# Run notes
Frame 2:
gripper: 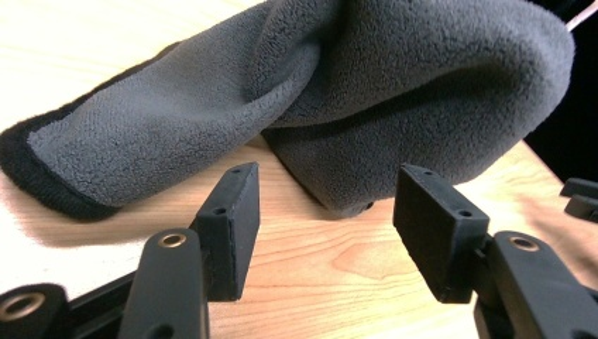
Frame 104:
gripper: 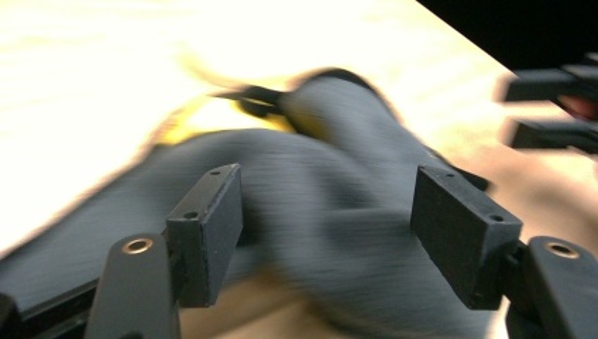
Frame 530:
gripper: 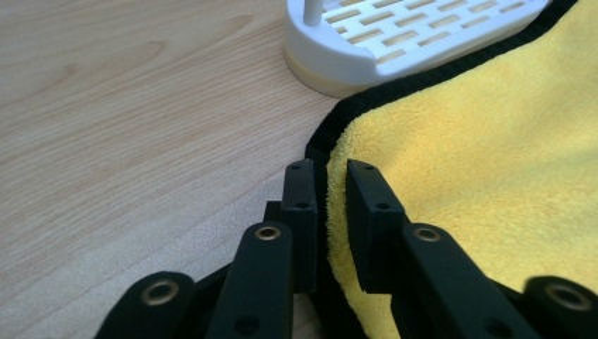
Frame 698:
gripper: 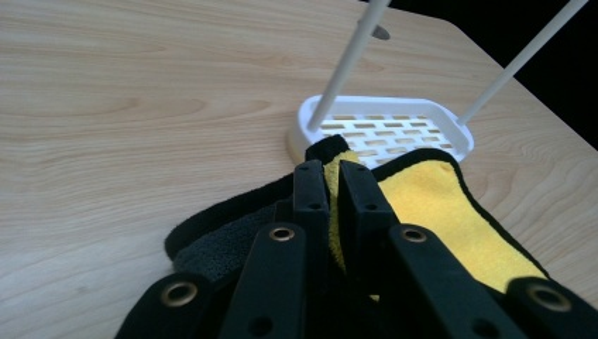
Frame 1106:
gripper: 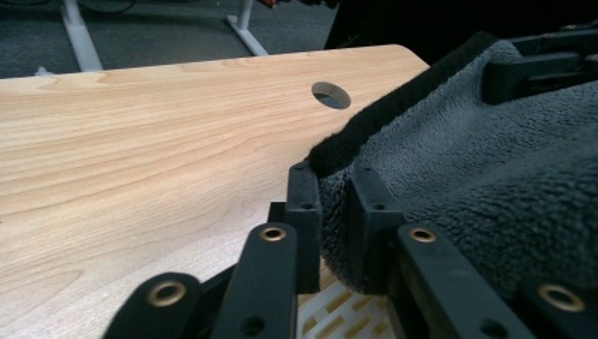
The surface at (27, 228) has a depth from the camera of 17 cm.
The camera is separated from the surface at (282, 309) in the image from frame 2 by 14 cm.
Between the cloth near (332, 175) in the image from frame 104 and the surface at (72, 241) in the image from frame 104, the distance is 11 cm.
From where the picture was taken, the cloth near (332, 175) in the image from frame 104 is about 14 cm away.
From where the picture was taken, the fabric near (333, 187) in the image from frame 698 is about 11 cm away.
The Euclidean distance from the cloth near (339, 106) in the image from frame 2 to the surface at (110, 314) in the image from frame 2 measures 13 cm.
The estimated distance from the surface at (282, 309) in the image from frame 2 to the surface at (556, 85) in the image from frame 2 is 15 cm.
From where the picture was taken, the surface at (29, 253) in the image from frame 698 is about 13 cm away.
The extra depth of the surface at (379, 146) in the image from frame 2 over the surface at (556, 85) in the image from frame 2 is 4 cm.
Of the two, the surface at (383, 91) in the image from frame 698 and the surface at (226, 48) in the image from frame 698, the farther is the surface at (383, 91) in the image from frame 698.
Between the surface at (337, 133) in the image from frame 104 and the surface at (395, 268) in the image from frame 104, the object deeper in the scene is the surface at (337, 133) in the image from frame 104.
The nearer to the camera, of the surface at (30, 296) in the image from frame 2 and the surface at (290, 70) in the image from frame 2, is the surface at (30, 296) in the image from frame 2.
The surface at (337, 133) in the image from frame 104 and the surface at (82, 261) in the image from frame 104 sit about 13 cm from each other.
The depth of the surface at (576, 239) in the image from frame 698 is 27 cm.
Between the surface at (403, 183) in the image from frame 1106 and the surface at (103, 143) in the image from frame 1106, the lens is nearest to the surface at (403, 183) in the image from frame 1106.
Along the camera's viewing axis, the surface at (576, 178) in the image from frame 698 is 34 cm out.
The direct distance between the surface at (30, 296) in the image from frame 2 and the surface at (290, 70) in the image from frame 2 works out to 13 cm.
